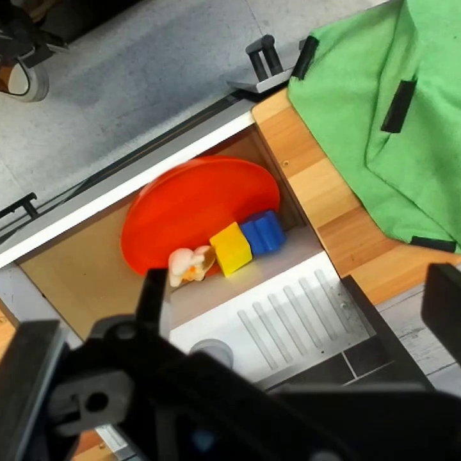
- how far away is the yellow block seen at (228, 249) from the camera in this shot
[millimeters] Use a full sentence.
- The range from the camera to the yellow block seen at (228, 249) is 549 millimeters.
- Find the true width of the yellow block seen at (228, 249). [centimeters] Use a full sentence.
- Measured across, the yellow block seen at (228, 249) comes to 4.1 centimeters.
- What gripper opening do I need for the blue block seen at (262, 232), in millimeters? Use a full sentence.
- Edge to edge, the blue block seen at (262, 232) spans 41 millimeters.
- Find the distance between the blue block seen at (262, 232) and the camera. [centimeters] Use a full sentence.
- The blue block seen at (262, 232) sits 52.9 centimeters from the camera.
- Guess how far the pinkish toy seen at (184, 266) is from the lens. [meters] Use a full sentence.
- In this image, the depth of the pinkish toy seen at (184, 266) is roughly 0.536 meters.
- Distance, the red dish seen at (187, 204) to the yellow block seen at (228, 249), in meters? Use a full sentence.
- The straight-line distance between the red dish seen at (187, 204) and the yellow block seen at (228, 249) is 0.075 meters.
